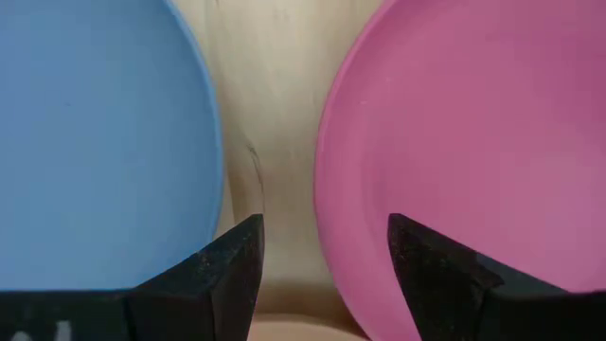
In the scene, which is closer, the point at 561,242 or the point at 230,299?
the point at 230,299

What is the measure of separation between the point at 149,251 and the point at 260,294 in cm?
5.4

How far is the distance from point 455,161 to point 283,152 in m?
0.080

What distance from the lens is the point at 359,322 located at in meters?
0.127

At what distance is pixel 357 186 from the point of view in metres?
0.136

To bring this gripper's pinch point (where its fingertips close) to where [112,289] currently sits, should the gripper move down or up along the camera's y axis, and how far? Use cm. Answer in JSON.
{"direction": "down", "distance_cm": 3.4}

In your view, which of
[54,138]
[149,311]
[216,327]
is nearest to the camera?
[149,311]

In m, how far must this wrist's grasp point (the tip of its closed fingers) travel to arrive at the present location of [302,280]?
0.050

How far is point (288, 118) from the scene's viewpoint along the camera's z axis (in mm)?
140

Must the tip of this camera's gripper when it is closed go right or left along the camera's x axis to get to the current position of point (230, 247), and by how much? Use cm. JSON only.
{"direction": "left", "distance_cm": 2.8}

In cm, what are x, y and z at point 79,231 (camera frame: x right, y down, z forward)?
(-9.8, 2.6, 13.4)

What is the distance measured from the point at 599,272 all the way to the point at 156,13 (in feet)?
0.765

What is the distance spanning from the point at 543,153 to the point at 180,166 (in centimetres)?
16.7

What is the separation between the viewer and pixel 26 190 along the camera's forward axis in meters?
0.131

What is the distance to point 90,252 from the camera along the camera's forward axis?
0.136 meters

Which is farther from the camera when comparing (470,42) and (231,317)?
(470,42)

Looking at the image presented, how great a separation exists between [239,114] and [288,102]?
0.023 meters

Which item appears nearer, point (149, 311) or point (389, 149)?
point (149, 311)

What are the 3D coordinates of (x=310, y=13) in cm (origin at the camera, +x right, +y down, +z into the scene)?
(0.4, -7.1, 13.7)

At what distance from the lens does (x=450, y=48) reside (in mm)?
136

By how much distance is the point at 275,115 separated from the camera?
0.457ft

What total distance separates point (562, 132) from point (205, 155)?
164 mm

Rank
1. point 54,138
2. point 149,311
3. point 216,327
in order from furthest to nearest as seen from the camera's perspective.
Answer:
1. point 54,138
2. point 216,327
3. point 149,311

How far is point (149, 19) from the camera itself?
0.125 meters

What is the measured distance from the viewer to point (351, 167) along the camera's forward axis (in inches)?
5.28

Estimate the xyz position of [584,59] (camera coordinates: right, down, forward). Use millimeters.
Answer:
(127, -51, 136)

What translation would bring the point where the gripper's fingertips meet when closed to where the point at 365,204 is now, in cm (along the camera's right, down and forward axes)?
(1.9, -0.4, 2.8)
